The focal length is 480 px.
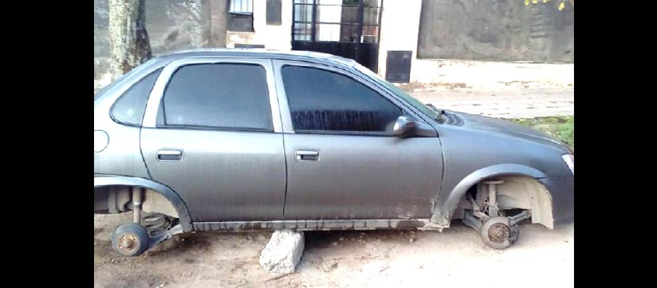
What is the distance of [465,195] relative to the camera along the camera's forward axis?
3.73 meters

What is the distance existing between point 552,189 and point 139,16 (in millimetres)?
4659

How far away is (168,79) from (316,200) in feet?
4.42

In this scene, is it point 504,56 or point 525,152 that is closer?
point 525,152

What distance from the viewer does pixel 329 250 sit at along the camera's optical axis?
3752 millimetres

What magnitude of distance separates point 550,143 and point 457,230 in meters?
1.03

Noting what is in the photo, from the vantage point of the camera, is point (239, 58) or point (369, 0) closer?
point (239, 58)

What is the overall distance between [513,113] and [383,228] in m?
5.67

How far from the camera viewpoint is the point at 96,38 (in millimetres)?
8365

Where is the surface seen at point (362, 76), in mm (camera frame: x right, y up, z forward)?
(250, 502, 3546)

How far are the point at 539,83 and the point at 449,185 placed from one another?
8.20 metres

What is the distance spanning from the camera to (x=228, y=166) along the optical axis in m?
3.28

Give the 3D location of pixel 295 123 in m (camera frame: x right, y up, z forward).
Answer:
(-0.23, 0.14, 3.37)

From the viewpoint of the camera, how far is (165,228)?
3692 mm

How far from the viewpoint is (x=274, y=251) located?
3404 millimetres

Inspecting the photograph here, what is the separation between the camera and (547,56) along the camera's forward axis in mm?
10525

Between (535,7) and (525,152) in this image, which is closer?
(525,152)

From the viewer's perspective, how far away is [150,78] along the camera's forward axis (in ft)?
11.1

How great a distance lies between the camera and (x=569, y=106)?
29.7 ft

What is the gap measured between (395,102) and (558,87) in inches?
337

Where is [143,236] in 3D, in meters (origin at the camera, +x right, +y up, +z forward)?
(-1.34, -0.67, 3.46)
